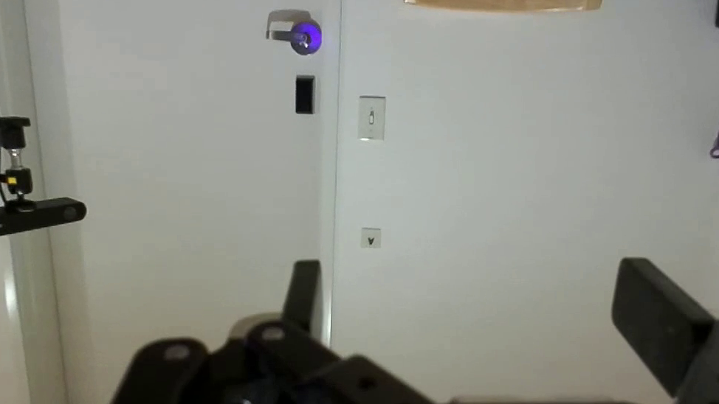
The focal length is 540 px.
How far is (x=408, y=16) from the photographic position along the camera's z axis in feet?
4.837

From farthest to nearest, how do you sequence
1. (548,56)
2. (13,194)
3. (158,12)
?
(158,12) > (548,56) > (13,194)

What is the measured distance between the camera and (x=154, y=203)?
172.6cm

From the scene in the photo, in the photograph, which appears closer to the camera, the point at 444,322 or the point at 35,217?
the point at 35,217

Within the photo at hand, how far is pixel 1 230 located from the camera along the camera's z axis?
0.702 meters

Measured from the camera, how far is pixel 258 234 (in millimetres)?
1703

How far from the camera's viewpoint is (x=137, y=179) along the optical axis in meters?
1.718

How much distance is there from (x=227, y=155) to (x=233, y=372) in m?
1.615

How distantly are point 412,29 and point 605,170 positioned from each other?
2.125 ft

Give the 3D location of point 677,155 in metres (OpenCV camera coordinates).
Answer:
(0.845, -0.124, 1.430)

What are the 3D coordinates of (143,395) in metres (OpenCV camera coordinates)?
(-0.038, 0.034, 0.094)

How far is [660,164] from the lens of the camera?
1440mm

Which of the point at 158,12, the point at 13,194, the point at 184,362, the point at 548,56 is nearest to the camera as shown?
the point at 184,362

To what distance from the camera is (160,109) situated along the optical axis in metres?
1.668

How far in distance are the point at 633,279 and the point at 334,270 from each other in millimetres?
1481

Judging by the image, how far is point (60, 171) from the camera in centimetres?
173.4

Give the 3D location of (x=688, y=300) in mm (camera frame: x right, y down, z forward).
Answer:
(79, 24, 127)

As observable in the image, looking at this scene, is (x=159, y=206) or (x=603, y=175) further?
(x=159, y=206)

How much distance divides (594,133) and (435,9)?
537 millimetres

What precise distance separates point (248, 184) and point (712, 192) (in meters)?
1.308

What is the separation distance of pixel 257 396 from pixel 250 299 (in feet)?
5.544

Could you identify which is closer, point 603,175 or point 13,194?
point 13,194

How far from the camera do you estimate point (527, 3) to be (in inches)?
54.44
